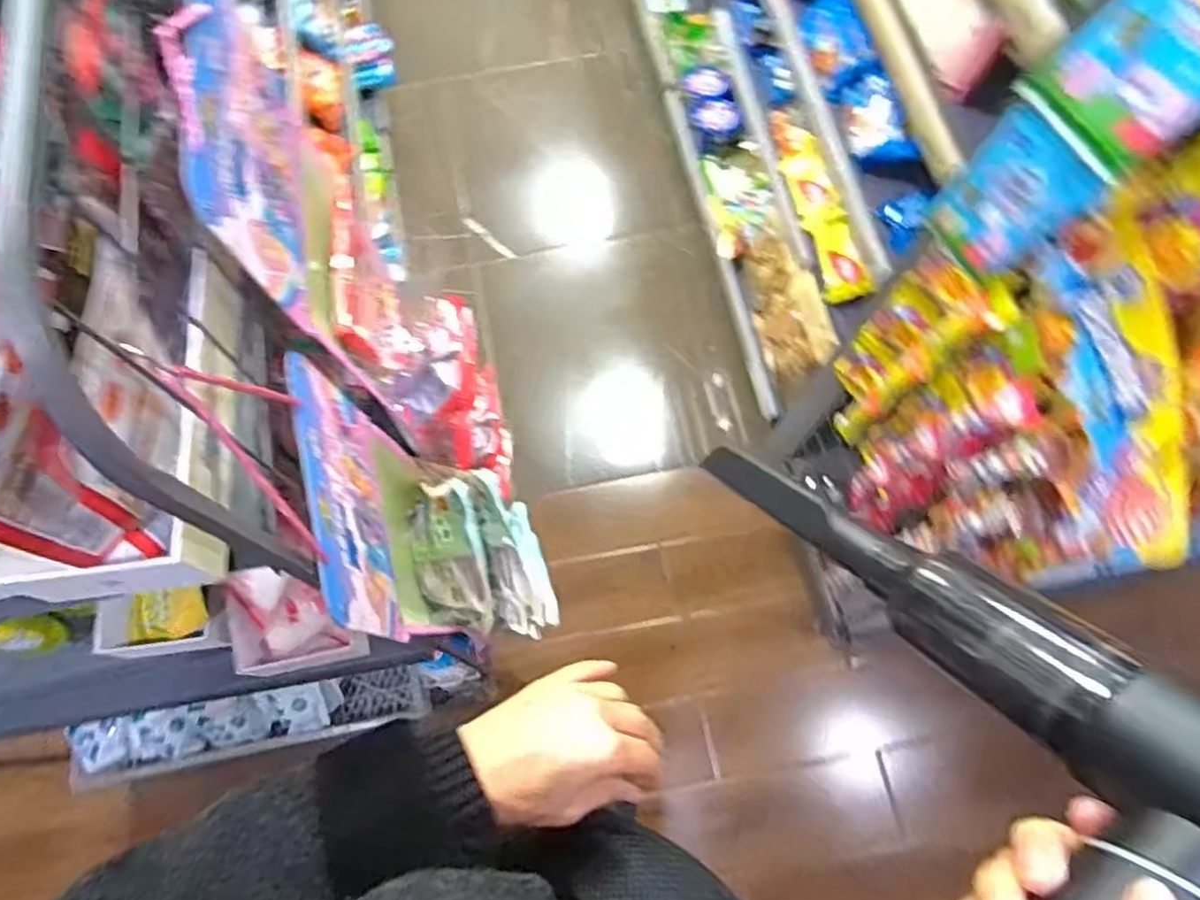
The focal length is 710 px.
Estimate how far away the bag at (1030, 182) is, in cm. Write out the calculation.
Edge pixels: (954, 255), (1074, 134)
Real span ≈ 14.6 cm
Span in the image = √((1074 - 954)² + (255 - 134)²) = 170 px
Distance from the camera = focal length · real span / span in the image = 710 · 14.6 / 170 = 61.0 cm
